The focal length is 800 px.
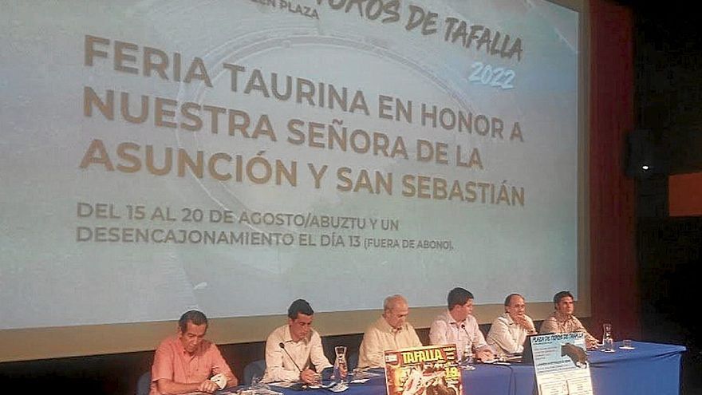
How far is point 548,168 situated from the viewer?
5.26 metres

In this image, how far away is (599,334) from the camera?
5730 millimetres

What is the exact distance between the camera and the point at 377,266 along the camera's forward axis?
4.34m

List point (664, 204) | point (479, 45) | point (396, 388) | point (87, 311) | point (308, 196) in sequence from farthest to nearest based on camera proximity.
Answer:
point (664, 204) > point (479, 45) > point (308, 196) > point (87, 311) > point (396, 388)

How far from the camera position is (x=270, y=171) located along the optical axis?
12.9 feet

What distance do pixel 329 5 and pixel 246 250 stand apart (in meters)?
1.33

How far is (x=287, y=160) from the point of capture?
13.1 feet

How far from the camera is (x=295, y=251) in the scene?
401 centimetres

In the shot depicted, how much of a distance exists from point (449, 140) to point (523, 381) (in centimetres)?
167

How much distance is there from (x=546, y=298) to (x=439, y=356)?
2.52 meters

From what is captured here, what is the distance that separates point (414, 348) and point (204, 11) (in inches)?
74.7

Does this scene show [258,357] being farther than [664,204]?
No

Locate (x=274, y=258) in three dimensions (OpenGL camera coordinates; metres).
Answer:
(-0.37, -0.30, -3.95)

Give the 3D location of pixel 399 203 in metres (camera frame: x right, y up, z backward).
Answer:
(0.27, -0.04, -4.43)

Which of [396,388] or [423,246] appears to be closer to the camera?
[396,388]

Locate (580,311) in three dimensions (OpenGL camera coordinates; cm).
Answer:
(156, -78, -549)

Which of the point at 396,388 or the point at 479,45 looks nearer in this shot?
the point at 396,388

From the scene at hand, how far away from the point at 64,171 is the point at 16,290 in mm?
511

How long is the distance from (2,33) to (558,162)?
352cm

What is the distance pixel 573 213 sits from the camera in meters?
5.45

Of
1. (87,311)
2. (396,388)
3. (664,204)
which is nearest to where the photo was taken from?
(396,388)

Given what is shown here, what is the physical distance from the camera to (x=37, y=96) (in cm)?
325

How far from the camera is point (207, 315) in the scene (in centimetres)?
376
